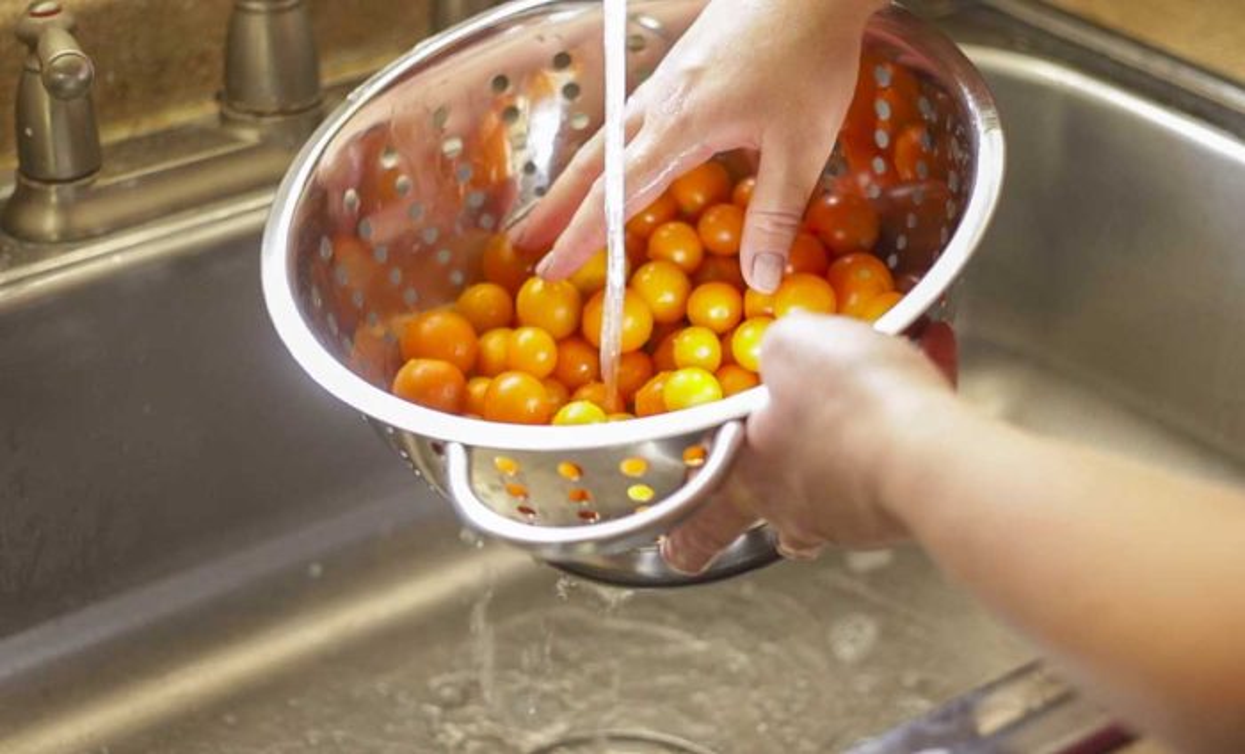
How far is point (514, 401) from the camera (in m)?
0.936
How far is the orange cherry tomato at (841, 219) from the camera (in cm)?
98.2
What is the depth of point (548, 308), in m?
0.973
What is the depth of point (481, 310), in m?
0.986
